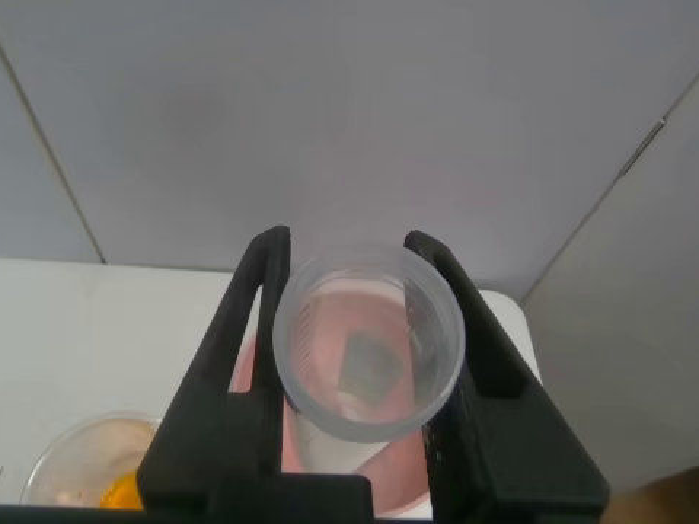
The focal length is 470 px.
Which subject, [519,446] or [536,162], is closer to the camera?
[519,446]

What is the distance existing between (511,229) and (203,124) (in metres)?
0.253

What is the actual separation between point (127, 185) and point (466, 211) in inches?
10.19

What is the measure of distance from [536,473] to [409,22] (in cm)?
24.2

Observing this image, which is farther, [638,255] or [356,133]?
[638,255]

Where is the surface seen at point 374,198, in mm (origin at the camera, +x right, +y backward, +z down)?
(18, -360, -48)

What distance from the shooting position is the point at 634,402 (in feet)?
2.046

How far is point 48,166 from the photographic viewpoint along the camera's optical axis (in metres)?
0.322

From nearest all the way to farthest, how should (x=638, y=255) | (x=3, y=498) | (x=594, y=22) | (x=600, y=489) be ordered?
(x=600, y=489), (x=594, y=22), (x=3, y=498), (x=638, y=255)

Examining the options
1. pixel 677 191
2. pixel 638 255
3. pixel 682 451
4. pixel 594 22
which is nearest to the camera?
pixel 594 22

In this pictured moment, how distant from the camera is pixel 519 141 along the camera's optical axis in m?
0.323

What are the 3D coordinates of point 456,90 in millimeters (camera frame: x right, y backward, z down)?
(63, -288, -102)

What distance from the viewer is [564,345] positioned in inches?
20.90

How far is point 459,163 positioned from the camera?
0.335 meters

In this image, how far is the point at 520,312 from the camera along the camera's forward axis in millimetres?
446

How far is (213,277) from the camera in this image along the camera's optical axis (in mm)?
424

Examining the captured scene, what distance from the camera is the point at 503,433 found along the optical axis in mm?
72

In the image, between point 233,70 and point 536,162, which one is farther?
point 536,162

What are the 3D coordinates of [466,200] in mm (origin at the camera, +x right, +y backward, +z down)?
(87, -366, -47)

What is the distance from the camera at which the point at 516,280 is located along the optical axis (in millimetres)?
453

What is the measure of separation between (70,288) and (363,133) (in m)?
0.291

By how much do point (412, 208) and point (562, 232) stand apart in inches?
5.10

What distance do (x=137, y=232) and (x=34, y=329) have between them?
0.389 ft
